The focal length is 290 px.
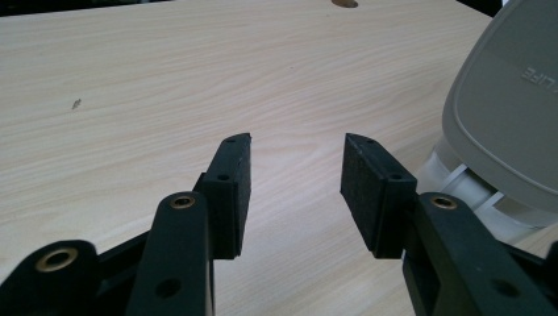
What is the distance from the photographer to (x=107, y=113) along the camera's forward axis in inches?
10.69

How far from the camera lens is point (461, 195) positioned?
0.470ft

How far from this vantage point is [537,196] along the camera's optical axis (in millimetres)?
120

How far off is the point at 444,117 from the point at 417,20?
1.460ft

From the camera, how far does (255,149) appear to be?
0.26 m

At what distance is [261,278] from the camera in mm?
187

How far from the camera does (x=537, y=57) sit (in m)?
0.10

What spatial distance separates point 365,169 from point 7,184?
26.2 centimetres

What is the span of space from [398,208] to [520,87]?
78 millimetres

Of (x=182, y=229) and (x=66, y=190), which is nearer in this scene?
(x=182, y=229)

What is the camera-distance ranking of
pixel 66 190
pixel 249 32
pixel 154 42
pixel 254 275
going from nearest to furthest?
pixel 254 275 → pixel 66 190 → pixel 154 42 → pixel 249 32

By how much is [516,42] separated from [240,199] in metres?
0.12

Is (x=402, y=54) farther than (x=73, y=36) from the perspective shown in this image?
Yes

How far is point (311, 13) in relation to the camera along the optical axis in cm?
46.5

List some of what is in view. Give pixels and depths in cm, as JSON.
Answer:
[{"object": "grey lid", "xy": [507, 111], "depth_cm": 11.7}]

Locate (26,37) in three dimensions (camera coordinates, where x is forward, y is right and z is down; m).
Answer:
(0.341, -0.303, -0.145)

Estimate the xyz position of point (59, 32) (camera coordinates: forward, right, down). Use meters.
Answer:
(0.356, -0.275, -0.158)

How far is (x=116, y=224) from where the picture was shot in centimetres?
20.1
